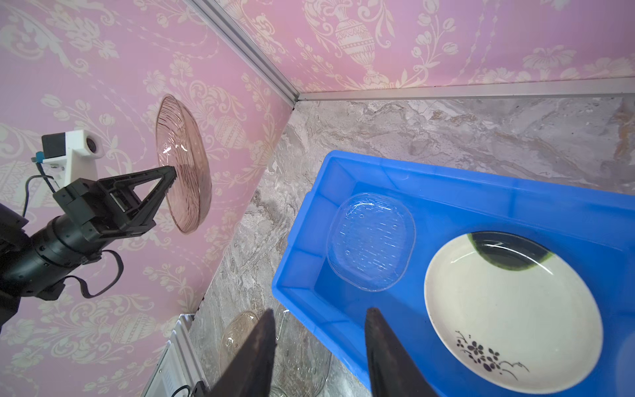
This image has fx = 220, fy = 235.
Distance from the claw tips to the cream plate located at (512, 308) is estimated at 27.9 cm.
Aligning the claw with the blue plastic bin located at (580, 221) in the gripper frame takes 25.2 cm right and 2.9 cm down.
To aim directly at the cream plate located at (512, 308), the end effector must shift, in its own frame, down.
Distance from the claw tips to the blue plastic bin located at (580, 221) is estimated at 28.1 cm.
